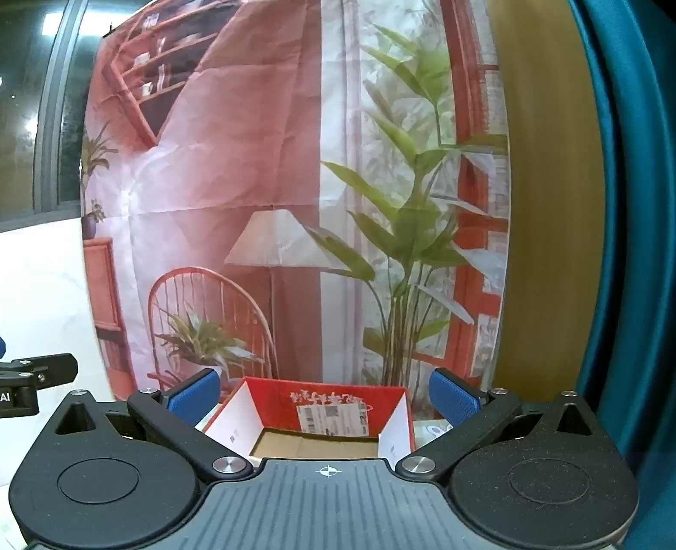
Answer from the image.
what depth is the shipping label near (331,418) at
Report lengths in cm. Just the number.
56.4

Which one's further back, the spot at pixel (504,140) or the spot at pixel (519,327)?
spot at pixel (519,327)

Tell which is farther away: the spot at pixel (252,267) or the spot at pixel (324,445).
spot at pixel (252,267)

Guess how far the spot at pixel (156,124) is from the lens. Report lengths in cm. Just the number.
71.2

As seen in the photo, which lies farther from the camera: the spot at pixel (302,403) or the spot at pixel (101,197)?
spot at pixel (101,197)

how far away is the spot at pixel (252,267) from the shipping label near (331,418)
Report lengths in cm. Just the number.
36.6

